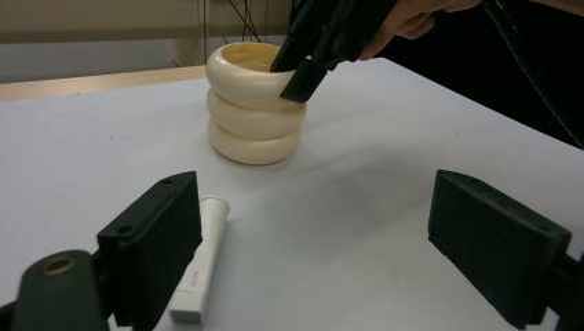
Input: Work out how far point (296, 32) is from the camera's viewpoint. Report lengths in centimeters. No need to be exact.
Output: That's 26 centimeters.
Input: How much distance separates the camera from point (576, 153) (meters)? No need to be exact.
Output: That's 0.44 meters.
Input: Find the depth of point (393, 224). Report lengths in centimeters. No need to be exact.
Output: About 28 centimeters from the camera.
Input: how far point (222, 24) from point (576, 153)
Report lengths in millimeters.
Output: Somewhere around 1710 millimeters.
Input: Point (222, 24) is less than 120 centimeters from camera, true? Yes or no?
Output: No
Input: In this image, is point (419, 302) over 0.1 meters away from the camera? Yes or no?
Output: Yes
